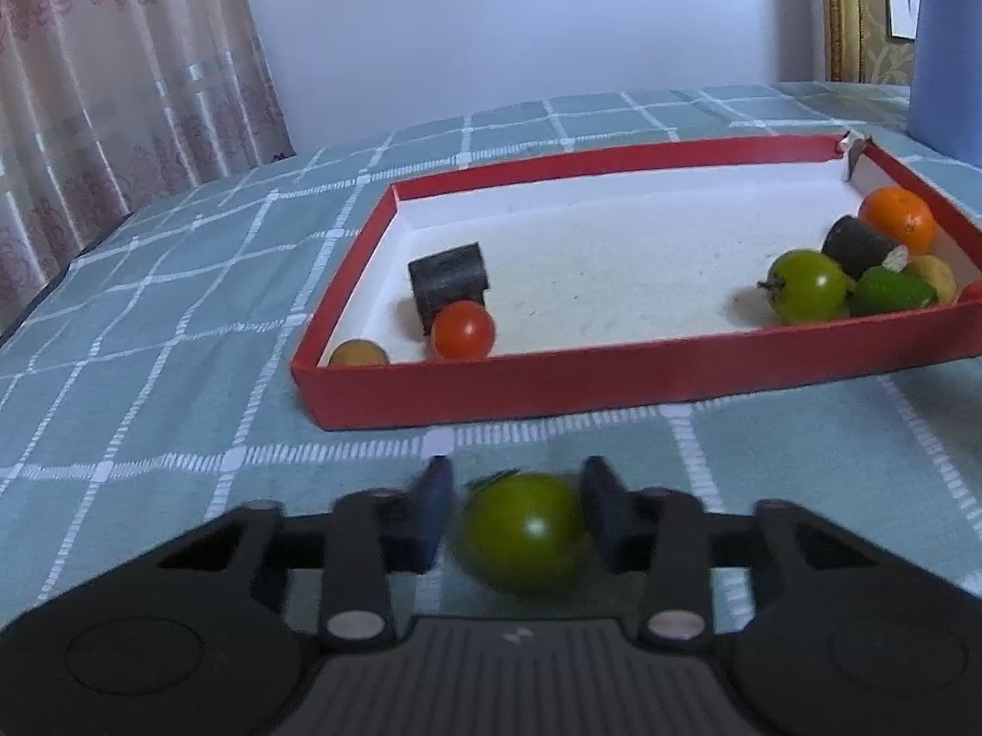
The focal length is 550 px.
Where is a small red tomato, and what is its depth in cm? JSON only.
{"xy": [464, 326], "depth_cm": 21.7}
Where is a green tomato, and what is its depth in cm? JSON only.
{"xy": [807, 287], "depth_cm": 19.7}
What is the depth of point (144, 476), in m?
0.201
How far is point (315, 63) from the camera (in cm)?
107.4
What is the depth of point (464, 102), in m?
1.084
